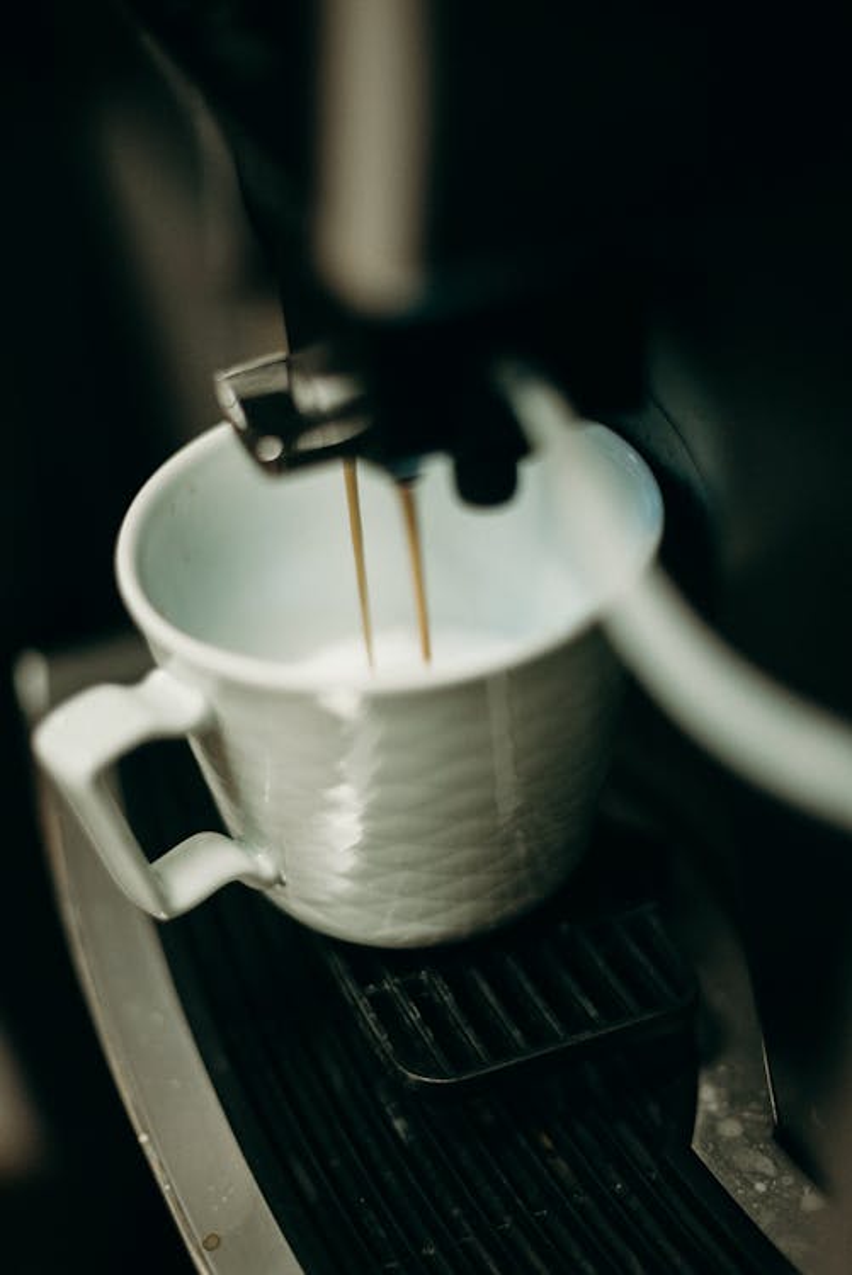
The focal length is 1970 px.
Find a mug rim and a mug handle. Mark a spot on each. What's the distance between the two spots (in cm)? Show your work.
Mug rim: at (293, 672), depth ≈ 32.0 cm
Mug handle: at (102, 815), depth ≈ 33.3 cm
Difference in the image plane ≈ 4.1 cm
Depth difference = 33.3 - 32.0 = 1.3 cm
Distance = sqrt(difference in the image plane^2 + depth difference^2) = sqrt(4.1^2 + 1.3^2) = 4.3 cm
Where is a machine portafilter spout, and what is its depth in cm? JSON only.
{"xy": [373, 417], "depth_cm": 27.8}
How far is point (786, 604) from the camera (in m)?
0.293
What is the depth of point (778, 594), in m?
0.295
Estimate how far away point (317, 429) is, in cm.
29.0
